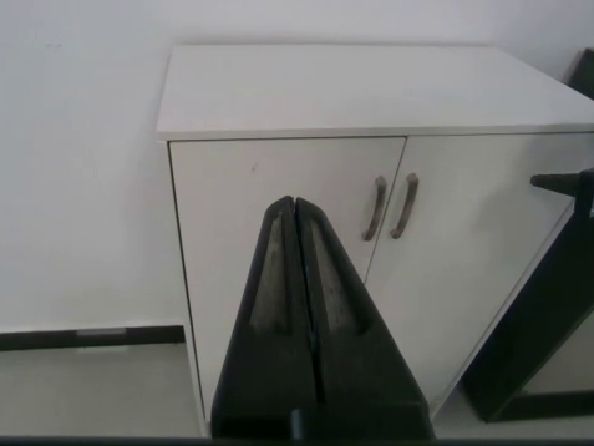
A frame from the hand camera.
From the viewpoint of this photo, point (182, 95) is 45 centimetres away.
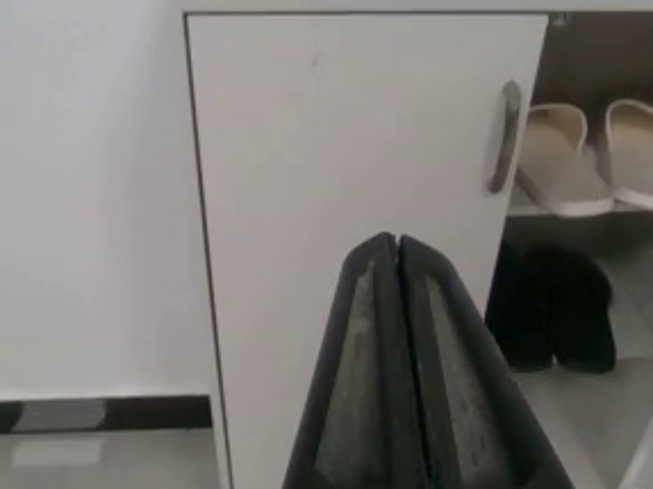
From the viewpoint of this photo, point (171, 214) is 90 centimetres away.
